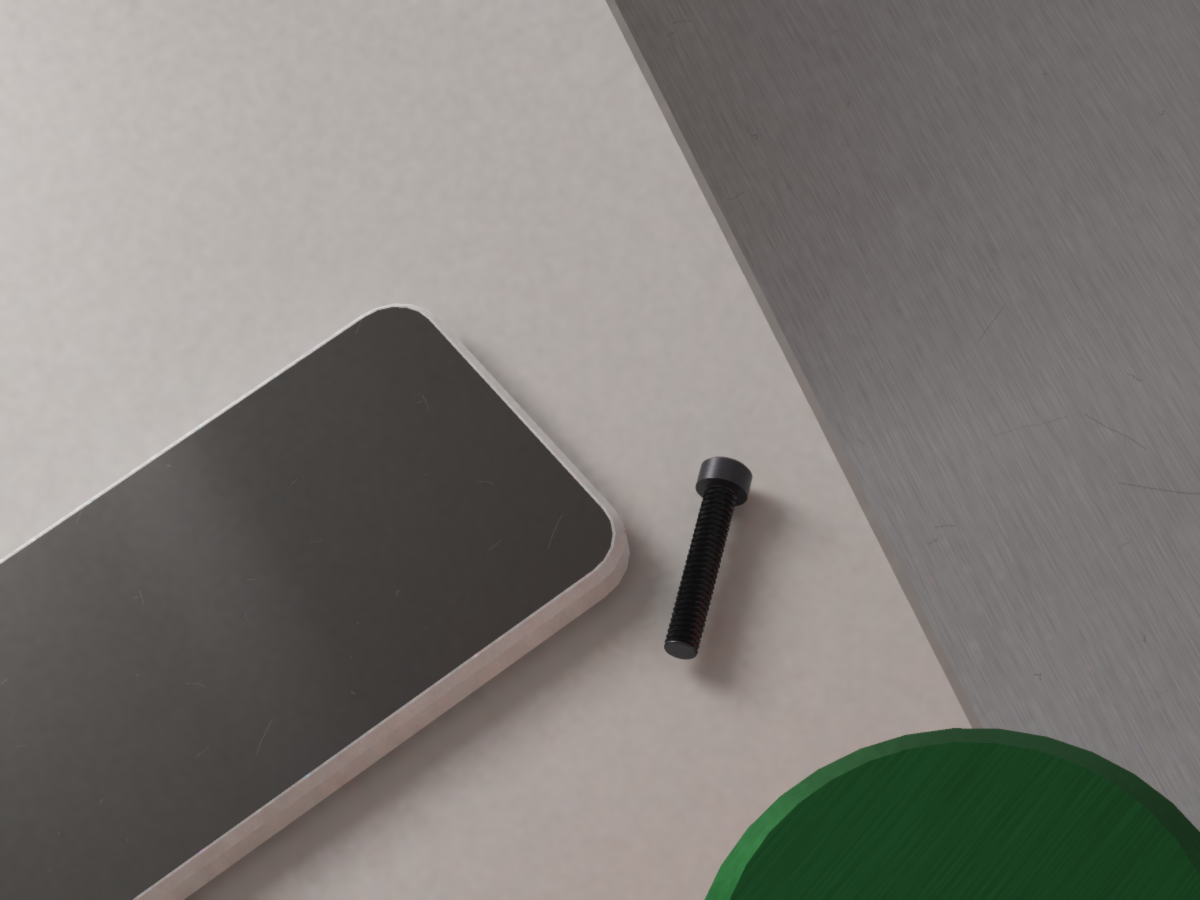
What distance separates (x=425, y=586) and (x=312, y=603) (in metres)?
0.02

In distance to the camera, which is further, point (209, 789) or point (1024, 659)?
point (1024, 659)

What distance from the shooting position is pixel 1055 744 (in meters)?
0.36

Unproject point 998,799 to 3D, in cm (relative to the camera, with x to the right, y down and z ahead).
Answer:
(4.7, 4.1, 35.5)

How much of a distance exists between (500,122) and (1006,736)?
0.827 feet

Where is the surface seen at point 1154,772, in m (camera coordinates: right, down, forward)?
(0.279, 0.162, 1.510)

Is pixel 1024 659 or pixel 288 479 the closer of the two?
pixel 288 479

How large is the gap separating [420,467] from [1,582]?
0.08 meters

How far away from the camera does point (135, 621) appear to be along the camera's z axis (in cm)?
52.4

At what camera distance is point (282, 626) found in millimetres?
519

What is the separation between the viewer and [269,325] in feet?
1.85

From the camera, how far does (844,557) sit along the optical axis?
518 millimetres

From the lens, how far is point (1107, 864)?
0.35 metres

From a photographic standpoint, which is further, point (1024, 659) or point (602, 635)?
point (1024, 659)

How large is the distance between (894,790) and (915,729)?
0.14 m

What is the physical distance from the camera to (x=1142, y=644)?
1.55m

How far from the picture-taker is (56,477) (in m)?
0.55

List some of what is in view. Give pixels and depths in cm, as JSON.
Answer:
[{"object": "bolt", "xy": [706, 551], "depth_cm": 51.4}]
